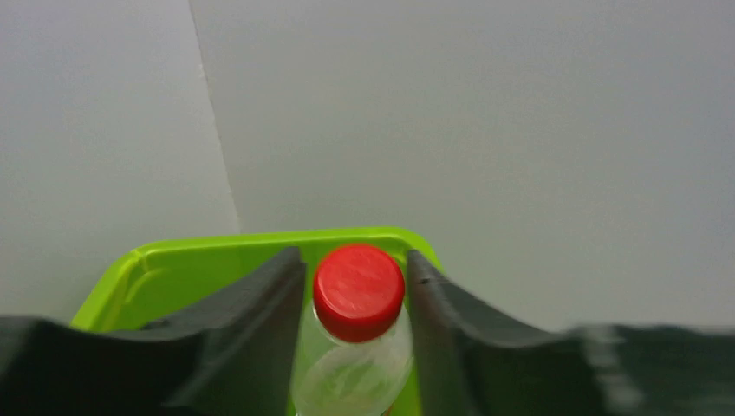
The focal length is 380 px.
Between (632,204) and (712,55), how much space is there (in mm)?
131

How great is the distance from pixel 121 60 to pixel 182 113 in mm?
89

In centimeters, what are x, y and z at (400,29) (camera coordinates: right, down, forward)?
(3.3, -17.2, 35.1)

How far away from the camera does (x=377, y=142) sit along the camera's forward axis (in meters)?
0.423

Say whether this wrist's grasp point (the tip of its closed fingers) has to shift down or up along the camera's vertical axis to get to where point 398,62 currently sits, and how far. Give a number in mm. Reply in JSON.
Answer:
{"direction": "up", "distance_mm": 164}

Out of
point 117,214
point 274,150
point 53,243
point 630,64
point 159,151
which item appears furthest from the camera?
point 274,150

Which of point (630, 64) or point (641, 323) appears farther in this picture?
point (641, 323)

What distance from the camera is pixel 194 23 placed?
1.440 ft

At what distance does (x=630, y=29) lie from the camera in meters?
0.284

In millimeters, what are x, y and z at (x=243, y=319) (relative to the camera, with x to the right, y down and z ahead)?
(-26, 23, 79)

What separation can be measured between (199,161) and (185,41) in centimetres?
14.7

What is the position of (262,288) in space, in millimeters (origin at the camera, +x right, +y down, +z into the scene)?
(-27, 20, 98)

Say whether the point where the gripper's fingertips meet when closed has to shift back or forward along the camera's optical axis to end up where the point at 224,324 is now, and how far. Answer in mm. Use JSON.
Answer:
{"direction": "back", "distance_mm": 76}

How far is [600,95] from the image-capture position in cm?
31.4

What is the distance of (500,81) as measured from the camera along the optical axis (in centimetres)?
34.0

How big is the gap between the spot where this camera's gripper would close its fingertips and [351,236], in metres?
0.233

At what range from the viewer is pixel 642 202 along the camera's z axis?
1.125ft

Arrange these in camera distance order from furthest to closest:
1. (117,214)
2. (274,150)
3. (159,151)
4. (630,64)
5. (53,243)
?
(274,150)
(159,151)
(117,214)
(53,243)
(630,64)

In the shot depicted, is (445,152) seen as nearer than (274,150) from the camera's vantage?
Yes

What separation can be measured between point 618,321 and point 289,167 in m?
0.432

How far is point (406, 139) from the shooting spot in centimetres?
40.6

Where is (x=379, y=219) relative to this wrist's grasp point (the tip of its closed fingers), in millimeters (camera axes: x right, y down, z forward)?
(23, -8, 331)

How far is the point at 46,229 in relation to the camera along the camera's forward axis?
343 millimetres

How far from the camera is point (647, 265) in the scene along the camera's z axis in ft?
1.221

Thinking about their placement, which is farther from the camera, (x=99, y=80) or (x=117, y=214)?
(x=117, y=214)

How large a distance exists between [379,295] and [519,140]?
304 millimetres

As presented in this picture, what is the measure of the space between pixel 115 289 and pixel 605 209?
0.451 meters
